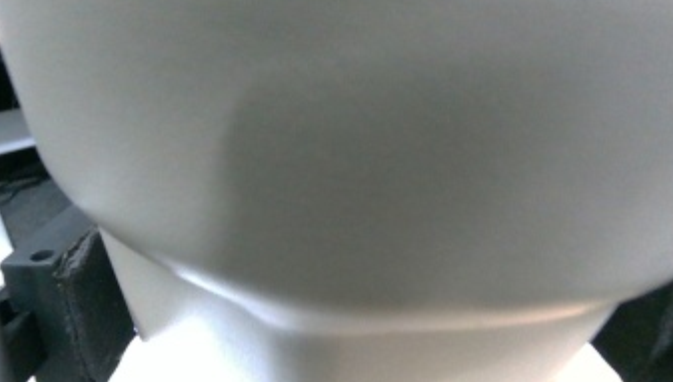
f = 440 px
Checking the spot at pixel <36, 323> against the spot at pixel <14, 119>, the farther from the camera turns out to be the spot at pixel <14, 119>.
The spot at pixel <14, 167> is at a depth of 169 cm.
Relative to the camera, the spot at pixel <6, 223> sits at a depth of 151 cm.
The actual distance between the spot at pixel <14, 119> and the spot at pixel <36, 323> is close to 173 cm.
